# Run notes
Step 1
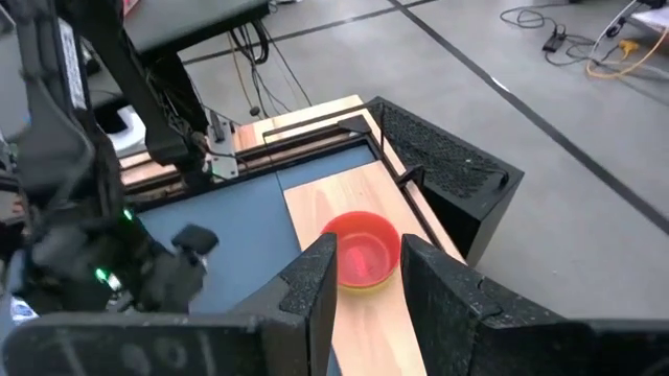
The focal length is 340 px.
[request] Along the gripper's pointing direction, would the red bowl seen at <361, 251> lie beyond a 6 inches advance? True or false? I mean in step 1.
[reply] true
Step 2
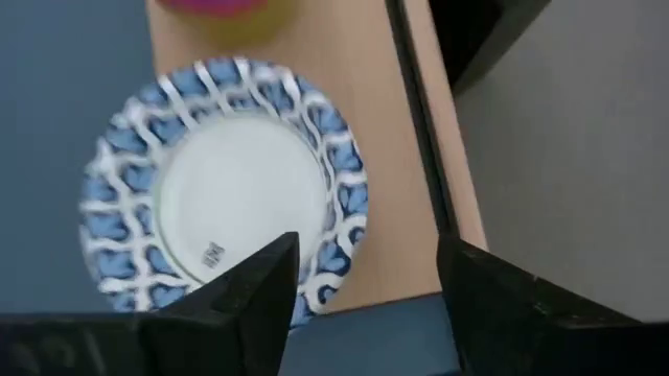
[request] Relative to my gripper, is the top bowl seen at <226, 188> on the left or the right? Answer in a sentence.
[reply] Relative to the end effector, the top bowl seen at <226, 188> falls on the left.
